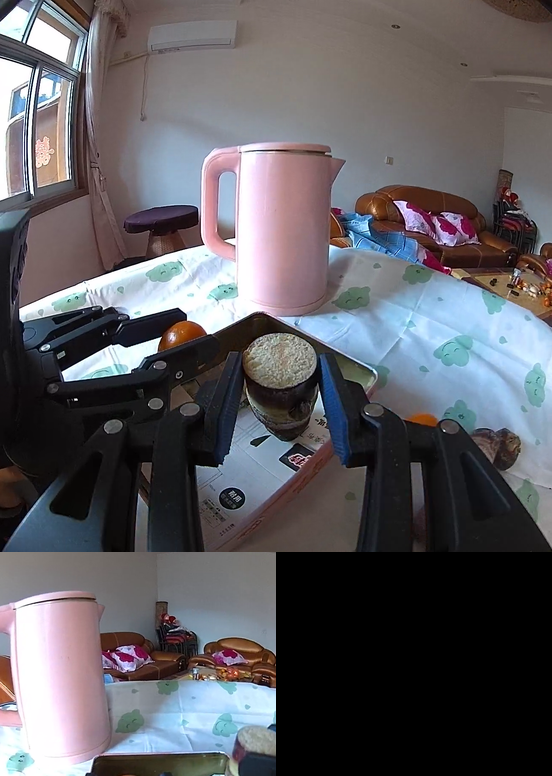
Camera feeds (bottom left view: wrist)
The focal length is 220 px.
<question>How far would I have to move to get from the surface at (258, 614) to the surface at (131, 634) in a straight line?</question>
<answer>My estimate is 250 centimetres.</answer>
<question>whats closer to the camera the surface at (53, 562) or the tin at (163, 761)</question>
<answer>The tin at (163, 761), by the look of it.</answer>
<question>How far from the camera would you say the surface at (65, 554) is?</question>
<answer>Maybe 275 centimetres.</answer>
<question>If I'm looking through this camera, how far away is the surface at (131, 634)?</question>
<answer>It's 368 centimetres away.</answer>
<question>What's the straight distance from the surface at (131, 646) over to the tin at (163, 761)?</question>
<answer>Around 309 centimetres.</answer>
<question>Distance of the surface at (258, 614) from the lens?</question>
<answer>The surface at (258, 614) sits about 379 centimetres away.</answer>
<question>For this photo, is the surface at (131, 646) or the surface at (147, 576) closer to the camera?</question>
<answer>The surface at (131, 646) is the nearer one.</answer>
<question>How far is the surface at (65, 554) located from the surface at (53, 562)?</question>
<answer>Approximately 25 centimetres.</answer>
